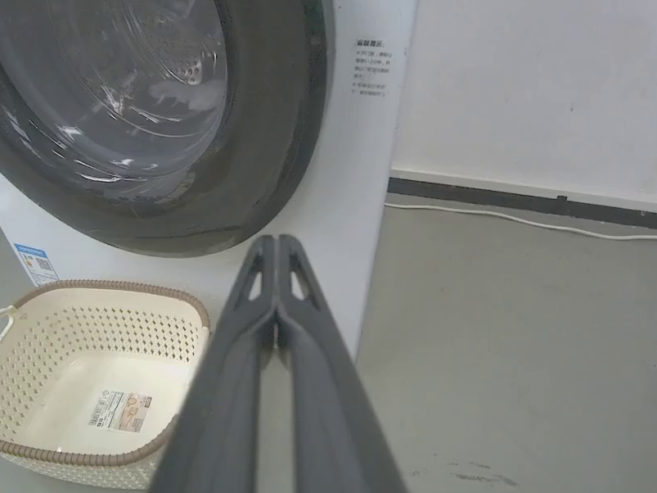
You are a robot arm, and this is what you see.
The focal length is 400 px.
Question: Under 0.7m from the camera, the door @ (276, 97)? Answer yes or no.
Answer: Yes

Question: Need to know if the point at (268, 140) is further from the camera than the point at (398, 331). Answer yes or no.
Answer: No

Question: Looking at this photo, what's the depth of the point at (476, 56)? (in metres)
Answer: Around 0.815m

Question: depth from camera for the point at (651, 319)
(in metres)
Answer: Around 0.785m

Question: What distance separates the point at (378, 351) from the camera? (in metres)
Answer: Around 0.696m

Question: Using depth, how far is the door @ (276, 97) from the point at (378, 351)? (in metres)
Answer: Around 0.494m

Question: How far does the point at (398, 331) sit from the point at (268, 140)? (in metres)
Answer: Around 0.485m

